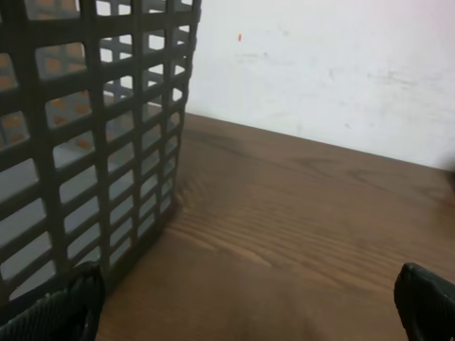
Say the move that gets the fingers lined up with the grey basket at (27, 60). The horizontal and vertical correction to target the grey basket at (27, 60) is 86 mm left and 59 mm up.
